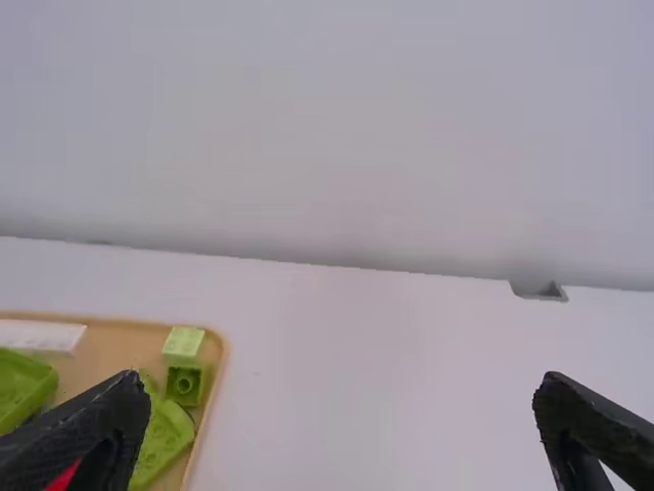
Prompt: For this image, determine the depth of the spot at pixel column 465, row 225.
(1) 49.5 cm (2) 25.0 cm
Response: 1

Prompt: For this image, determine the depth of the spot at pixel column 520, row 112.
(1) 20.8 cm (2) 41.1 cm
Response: 2

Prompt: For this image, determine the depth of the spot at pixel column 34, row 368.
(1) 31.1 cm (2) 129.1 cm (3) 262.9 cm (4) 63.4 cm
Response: 1

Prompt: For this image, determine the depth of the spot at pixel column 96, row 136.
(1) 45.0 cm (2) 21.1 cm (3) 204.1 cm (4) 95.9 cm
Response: 1

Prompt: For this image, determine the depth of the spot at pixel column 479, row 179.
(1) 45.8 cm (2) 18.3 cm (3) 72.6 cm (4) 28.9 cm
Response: 1

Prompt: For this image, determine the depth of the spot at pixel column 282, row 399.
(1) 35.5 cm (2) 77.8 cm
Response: 1

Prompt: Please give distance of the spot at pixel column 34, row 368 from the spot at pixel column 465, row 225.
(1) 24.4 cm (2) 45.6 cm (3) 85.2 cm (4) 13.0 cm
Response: 2

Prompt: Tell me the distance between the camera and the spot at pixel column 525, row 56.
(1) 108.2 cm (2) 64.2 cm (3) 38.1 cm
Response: 3

